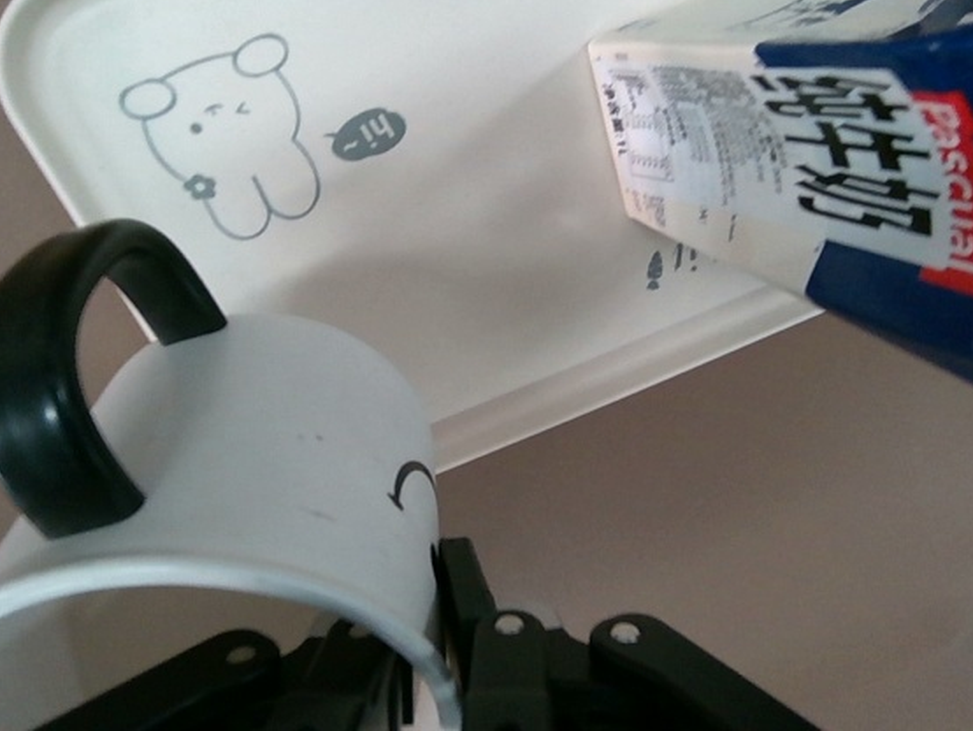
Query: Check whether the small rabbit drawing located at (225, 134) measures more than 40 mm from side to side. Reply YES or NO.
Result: YES
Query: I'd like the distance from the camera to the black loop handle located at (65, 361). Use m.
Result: 0.096 m
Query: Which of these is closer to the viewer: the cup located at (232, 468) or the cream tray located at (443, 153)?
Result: the cup
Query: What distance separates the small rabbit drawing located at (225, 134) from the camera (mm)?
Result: 241 mm
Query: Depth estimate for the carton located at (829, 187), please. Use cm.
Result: 16.8 cm
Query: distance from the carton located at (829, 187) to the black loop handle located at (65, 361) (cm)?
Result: 16.7 cm
